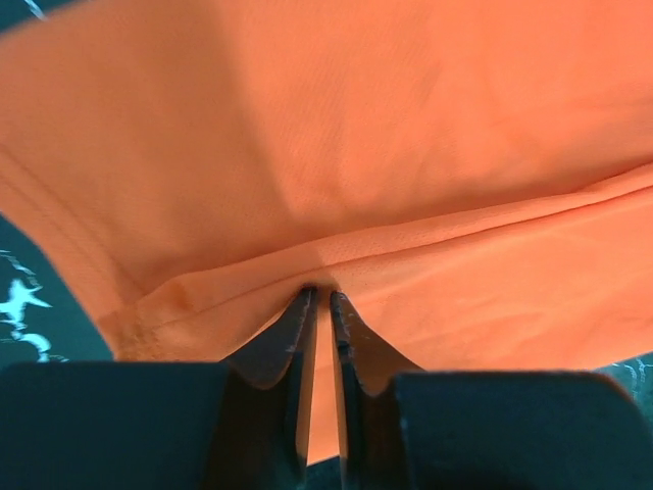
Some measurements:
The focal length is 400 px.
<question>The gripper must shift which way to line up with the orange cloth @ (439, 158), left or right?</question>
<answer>Right.</answer>
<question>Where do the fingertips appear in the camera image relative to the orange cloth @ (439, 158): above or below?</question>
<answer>Below.</answer>
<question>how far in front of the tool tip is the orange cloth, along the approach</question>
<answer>Roughly 0.039 meters.</answer>
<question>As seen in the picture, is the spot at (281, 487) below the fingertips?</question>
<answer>Yes.</answer>
